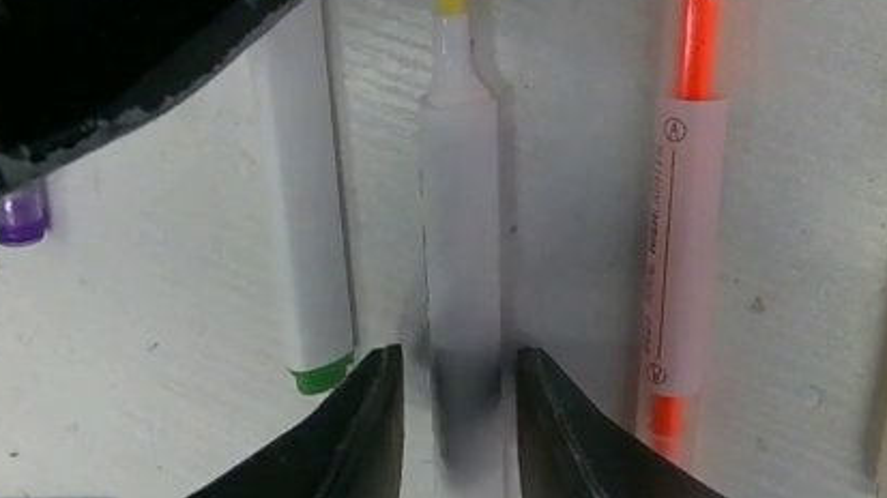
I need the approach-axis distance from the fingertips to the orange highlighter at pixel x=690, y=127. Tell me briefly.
About 0.7 centimetres.
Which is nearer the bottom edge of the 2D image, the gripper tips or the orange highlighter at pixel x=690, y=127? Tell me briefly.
The gripper tips are closer to the bottom edge than the orange highlighter at pixel x=690, y=127.
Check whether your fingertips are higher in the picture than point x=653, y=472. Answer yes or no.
Yes.
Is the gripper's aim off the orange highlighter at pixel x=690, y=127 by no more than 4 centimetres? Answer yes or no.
no
